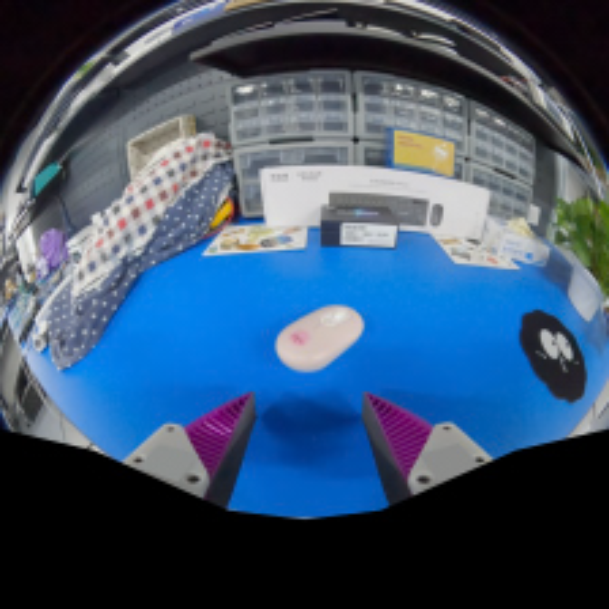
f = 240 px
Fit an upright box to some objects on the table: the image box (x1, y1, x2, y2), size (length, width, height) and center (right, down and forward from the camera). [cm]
pink computer mouse: [275, 304, 364, 372], [9.1, 5.4, 2.3], [1.8, 3.6, 24.6] cm

